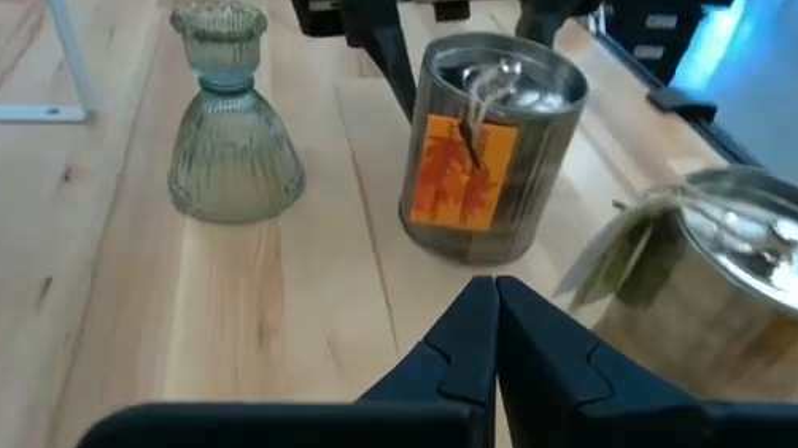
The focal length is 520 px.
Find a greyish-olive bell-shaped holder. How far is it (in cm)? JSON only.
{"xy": [228, 123], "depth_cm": 25.4}
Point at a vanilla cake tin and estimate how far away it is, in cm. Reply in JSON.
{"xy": [765, 280], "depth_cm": 16.4}
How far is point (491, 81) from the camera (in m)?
0.233
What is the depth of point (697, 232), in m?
0.175
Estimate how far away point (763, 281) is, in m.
0.163
